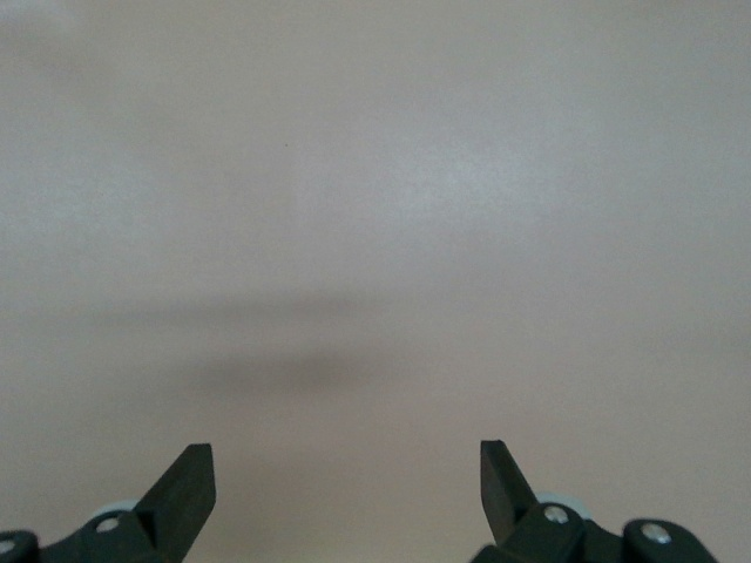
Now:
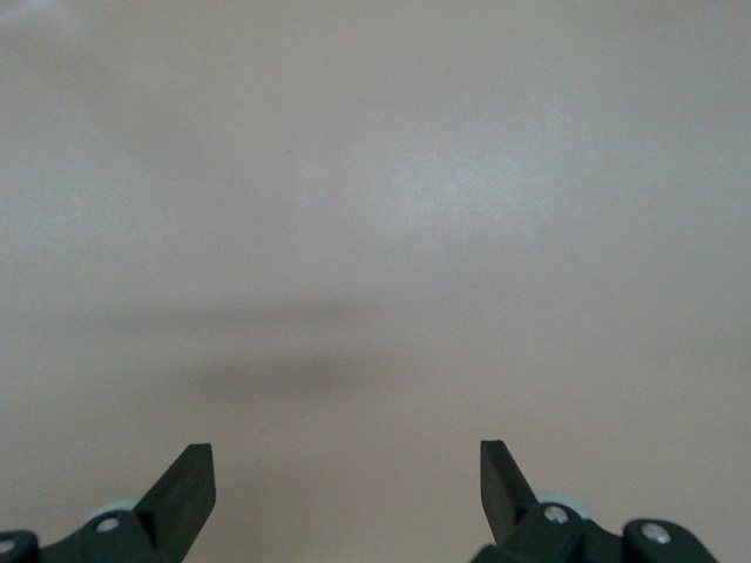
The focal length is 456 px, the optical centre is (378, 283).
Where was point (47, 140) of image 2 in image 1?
[42, 135]
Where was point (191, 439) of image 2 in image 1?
[192, 437]
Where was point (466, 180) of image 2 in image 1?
[466, 172]
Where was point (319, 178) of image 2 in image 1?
[318, 172]
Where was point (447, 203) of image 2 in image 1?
[447, 196]
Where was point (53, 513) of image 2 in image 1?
[53, 512]
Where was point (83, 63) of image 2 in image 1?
[78, 58]
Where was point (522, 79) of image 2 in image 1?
[522, 70]
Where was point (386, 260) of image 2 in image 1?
[386, 254]
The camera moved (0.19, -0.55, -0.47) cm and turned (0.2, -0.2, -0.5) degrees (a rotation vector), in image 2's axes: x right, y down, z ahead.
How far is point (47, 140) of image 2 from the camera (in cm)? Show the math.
In image 1: (42, 135)
Lens distortion: small
With the camera's turn undone = (42, 135) rotated by (-0.2, 0.2, 0.5) degrees = (46, 134)
Disparity in y = 134 - 140 = -6 px, too small to triangulate
Depth: about 57.8 cm
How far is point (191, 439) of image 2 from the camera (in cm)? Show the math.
In image 1: (192, 437)
Lens distortion: small
With the camera's turn undone = (192, 437) rotated by (-0.2, 0.2, 0.5) degrees = (192, 437)
Disparity in y = 437 - 439 = -2 px, too small to triangulate
Depth: about 61.8 cm
